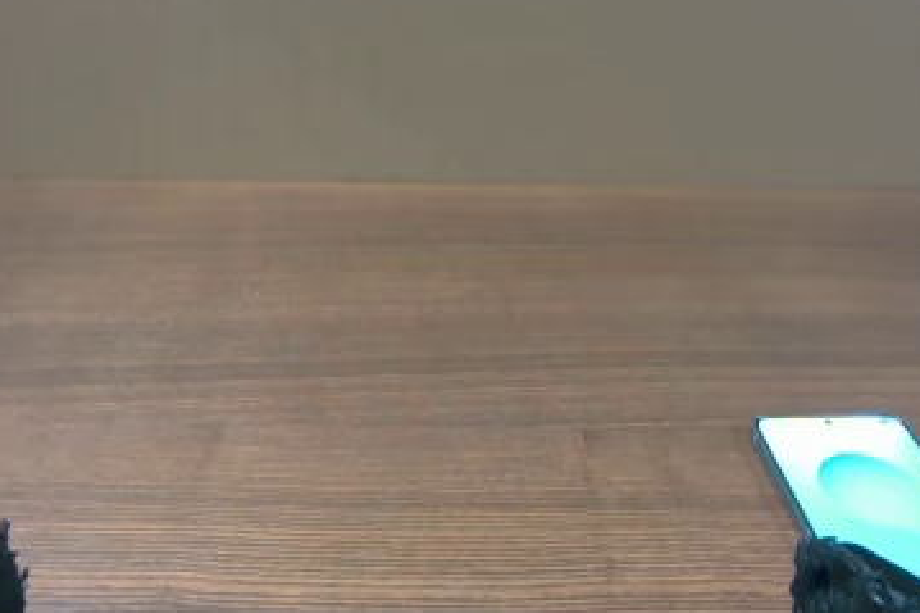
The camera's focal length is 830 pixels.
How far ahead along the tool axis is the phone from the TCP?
19.8 cm ahead.

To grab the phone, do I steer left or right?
The phone? right.

